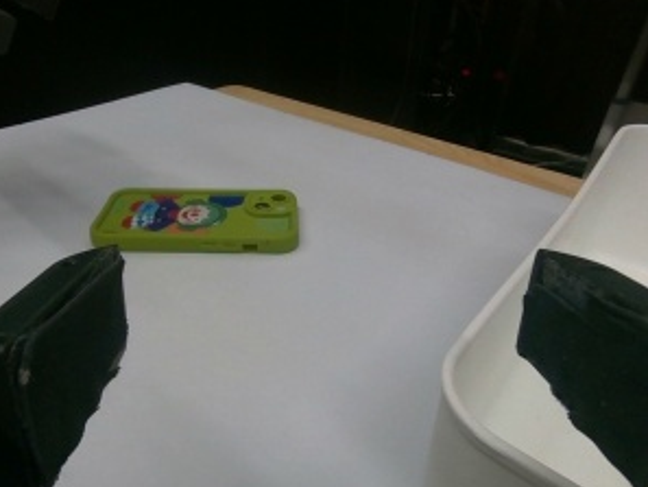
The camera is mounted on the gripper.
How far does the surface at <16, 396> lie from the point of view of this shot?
about 2.2in
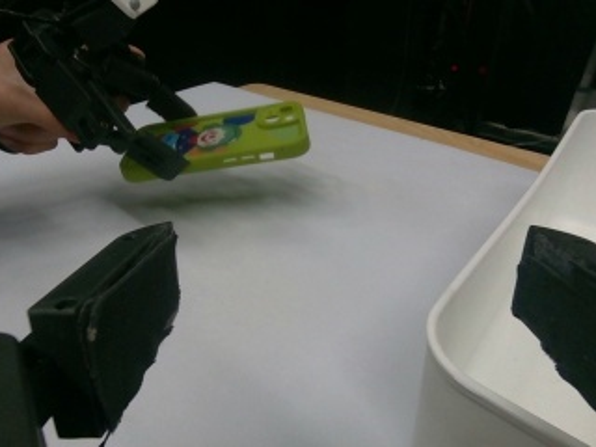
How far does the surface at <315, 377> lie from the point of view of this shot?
about 8.6in
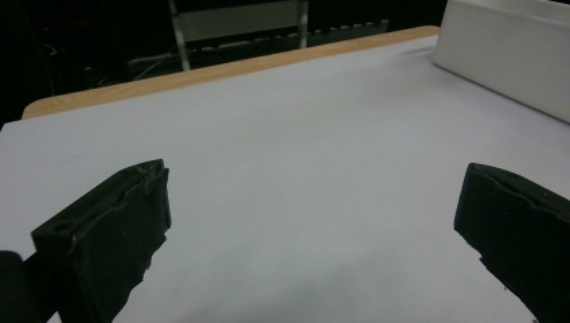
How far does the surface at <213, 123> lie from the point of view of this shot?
about 13.1in
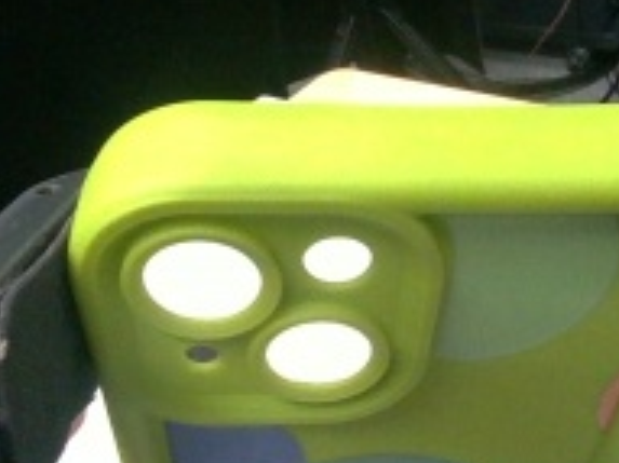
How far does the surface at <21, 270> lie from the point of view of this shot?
about 2.8in
